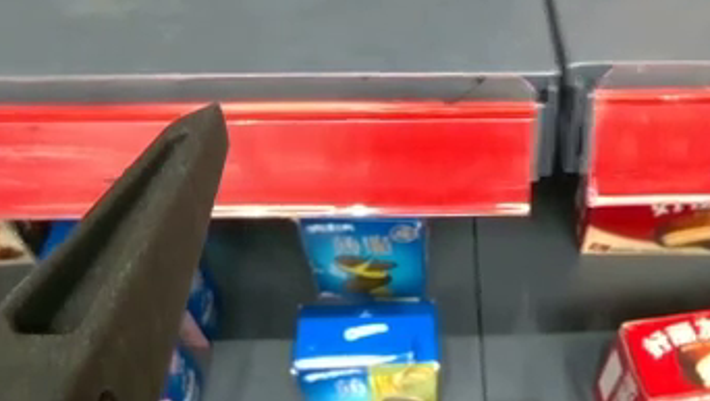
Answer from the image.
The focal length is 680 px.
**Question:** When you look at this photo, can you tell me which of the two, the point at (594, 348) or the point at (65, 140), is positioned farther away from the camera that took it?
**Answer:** point at (594, 348)

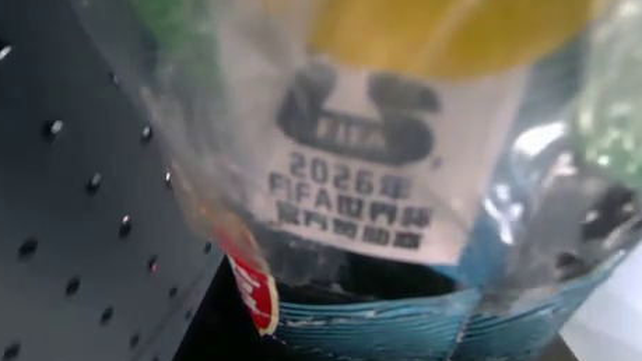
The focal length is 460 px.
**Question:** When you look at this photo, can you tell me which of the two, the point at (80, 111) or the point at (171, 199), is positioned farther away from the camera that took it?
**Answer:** point at (171, 199)

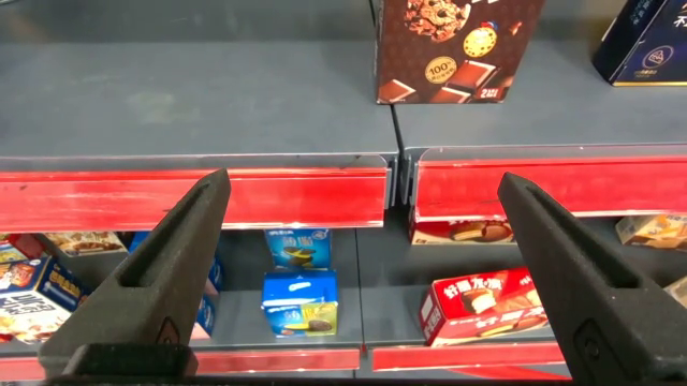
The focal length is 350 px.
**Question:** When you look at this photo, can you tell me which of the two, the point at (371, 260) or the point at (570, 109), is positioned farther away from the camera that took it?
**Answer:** point at (371, 260)

